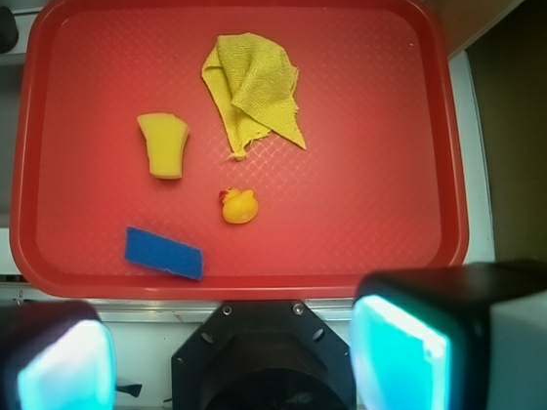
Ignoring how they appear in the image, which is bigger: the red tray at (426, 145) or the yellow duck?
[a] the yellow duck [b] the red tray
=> [b]
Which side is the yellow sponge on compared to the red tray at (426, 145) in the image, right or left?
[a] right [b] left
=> [b]
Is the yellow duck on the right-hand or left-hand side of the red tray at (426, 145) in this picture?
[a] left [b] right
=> [a]
